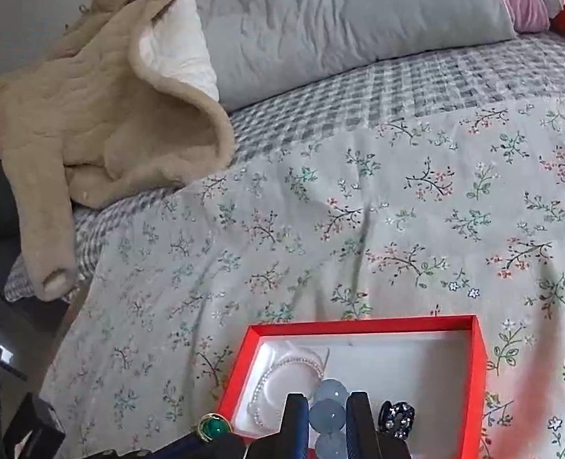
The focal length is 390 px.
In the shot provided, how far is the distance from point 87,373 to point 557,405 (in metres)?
0.552

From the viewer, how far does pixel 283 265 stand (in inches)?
17.66

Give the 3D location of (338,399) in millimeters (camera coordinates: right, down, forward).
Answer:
(18, 56, 120)

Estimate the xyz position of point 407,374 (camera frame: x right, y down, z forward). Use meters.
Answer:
(0.078, 0.090, 0.223)

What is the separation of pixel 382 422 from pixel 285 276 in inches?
9.57

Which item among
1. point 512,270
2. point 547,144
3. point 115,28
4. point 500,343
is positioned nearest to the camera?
point 500,343

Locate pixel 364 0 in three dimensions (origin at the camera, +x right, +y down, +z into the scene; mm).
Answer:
(125, -402, 582)

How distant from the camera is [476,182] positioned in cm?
37.6

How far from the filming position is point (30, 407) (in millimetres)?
438

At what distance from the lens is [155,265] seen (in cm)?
61.2

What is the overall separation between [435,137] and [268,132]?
0.284m

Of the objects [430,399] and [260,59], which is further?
[260,59]

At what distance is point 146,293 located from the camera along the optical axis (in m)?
0.546

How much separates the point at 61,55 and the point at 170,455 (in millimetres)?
1336

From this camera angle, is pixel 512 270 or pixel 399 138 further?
pixel 399 138

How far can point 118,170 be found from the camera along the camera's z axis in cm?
90.1

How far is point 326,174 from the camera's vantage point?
1.564 ft

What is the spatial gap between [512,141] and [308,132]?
276mm

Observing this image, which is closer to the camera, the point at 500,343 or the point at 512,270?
the point at 500,343

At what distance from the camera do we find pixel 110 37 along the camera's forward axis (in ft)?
2.953

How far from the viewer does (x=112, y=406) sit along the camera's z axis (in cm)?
40.3

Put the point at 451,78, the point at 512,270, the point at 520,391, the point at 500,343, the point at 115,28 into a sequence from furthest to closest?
the point at 115,28, the point at 451,78, the point at 512,270, the point at 500,343, the point at 520,391

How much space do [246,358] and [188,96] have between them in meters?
0.460
